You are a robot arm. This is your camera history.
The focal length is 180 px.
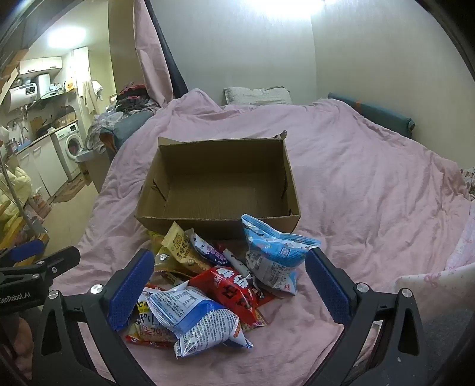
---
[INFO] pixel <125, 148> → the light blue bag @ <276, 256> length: 62.2 cm
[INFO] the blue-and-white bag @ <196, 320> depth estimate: 15.7 cm
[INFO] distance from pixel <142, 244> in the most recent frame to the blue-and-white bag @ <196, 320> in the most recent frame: 23.5 cm
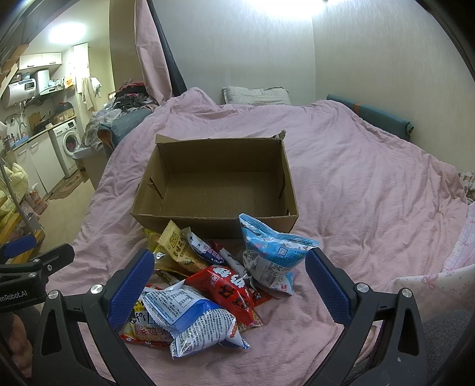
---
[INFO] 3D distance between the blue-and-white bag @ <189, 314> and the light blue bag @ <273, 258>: 11.8 cm
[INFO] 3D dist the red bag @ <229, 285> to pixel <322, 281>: 14.2 cm
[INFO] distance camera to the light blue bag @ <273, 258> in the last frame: 21.2 cm
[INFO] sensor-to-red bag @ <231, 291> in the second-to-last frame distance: 19.8 cm
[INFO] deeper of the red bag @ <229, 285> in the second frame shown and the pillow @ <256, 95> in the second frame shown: the pillow
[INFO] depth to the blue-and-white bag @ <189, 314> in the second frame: 15.4 cm
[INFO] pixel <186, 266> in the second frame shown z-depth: 24.1 cm
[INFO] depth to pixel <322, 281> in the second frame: 8.1 cm
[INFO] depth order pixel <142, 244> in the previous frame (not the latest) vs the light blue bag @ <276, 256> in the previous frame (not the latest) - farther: pixel <142, 244> in the previous frame (not the latest)
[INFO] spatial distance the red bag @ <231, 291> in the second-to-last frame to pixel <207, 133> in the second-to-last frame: 83.2 cm
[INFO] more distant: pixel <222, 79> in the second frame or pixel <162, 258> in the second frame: pixel <222, 79> in the second frame
